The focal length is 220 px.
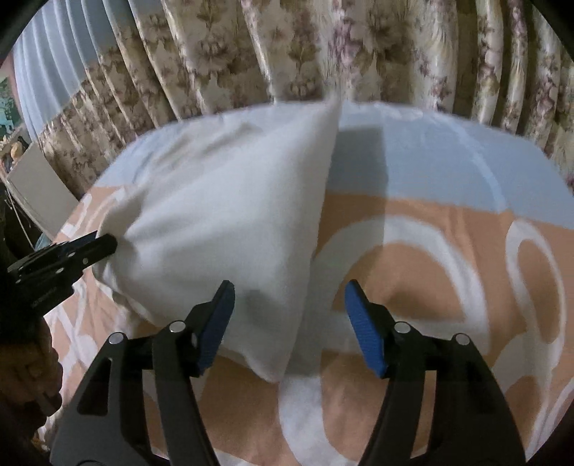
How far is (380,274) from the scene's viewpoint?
5.88 inches

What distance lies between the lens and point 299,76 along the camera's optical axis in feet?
1.681

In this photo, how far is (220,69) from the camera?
1.661 ft

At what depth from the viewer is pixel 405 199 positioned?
0.186m

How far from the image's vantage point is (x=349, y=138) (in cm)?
26.8

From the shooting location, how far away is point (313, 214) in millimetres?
156

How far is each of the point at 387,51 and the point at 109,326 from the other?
2.377ft

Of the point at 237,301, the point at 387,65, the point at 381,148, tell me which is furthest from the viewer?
the point at 387,65

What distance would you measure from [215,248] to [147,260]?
0.060m

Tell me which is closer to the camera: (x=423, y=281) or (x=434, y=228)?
(x=423, y=281)

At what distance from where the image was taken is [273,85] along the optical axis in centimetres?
51.6

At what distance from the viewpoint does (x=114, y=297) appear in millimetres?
169

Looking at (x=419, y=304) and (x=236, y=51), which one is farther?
(x=236, y=51)

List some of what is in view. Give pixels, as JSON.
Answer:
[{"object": "white garment", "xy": [222, 222]}]

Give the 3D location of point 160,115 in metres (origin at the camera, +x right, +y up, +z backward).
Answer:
(-0.464, 0.415, -0.640)

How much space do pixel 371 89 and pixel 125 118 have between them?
0.929m

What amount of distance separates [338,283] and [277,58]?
0.575 m

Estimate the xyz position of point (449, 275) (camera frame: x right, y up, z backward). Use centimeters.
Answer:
(12.2, -3.5, -13.2)
